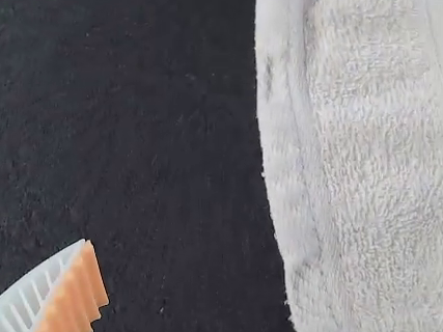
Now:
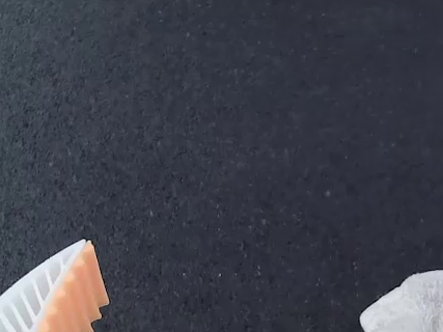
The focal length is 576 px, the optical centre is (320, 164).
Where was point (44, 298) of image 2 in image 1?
on the gripper
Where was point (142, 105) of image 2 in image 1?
[67, 168]
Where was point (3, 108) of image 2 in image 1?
out of view
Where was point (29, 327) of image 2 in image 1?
on the gripper
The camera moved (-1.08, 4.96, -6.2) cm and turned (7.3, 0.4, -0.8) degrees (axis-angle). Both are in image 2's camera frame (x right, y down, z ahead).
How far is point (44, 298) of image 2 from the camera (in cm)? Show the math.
Match in image 1: it moves with the camera, so can't triangulate
Depth by eye ~ 9.9 cm
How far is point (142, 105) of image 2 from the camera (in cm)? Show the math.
Match in image 1: (67, 168)
Lens distortion: too large to triangulate
Depth by eye ~ 24.2 cm
